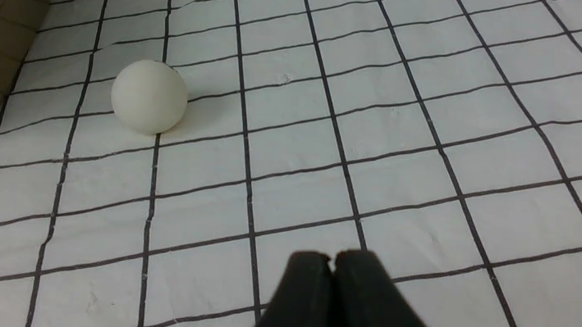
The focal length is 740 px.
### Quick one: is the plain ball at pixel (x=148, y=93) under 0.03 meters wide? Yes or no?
no

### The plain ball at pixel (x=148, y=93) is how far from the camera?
around 39.5 centimeters

